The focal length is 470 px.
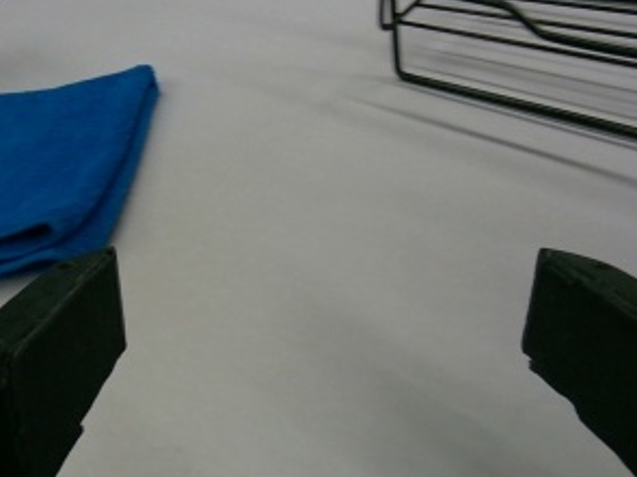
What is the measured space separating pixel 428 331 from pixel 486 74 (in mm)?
154

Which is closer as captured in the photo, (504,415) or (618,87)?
(504,415)

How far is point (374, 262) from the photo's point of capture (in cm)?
18.8

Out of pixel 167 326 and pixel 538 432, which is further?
pixel 167 326

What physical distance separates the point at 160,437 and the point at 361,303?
0.278 feet

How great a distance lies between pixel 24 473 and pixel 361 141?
20.2 centimetres

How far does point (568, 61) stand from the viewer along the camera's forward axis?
0.248 m

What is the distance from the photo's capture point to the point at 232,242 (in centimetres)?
20.6

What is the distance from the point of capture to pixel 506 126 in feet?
0.739

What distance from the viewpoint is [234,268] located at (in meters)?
0.197

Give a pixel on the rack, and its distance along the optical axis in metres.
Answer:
(566, 44), 0.246 metres

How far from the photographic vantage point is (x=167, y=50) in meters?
0.333

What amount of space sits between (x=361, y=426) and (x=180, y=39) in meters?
0.305

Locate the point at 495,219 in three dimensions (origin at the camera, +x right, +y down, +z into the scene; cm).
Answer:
(7.0, -0.8, 19.3)

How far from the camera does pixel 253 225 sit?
0.691 ft

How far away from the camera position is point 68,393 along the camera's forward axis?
70 millimetres

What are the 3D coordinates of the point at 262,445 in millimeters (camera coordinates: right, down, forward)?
(-18, 67, 150)

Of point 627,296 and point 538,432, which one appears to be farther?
point 538,432
